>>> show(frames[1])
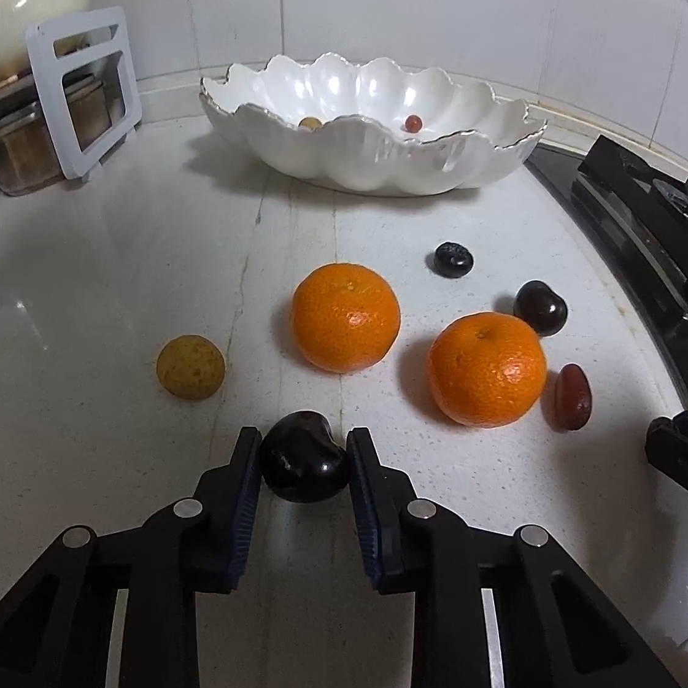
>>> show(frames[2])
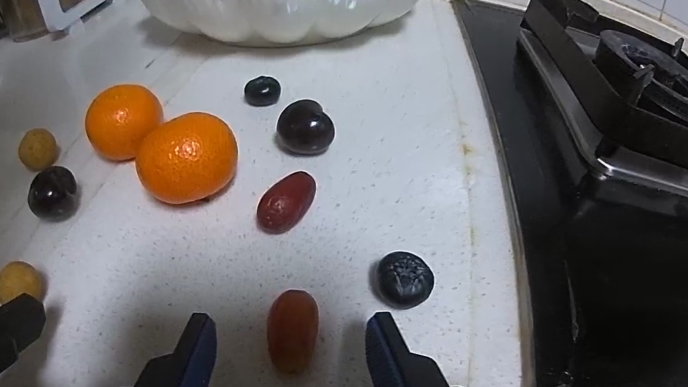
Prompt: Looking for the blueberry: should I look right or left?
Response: Left

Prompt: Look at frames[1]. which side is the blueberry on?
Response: Right

